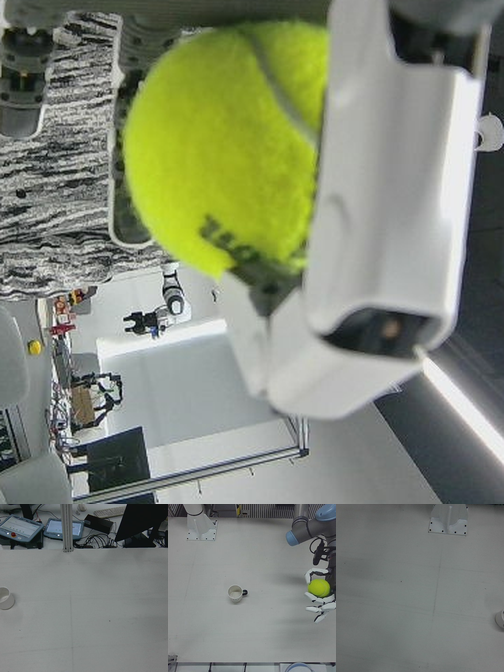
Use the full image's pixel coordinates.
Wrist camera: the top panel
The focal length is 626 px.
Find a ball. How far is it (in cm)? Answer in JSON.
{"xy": [229, 147], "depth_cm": 9.9}
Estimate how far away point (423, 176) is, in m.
0.068
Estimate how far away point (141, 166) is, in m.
0.109
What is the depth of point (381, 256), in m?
0.068
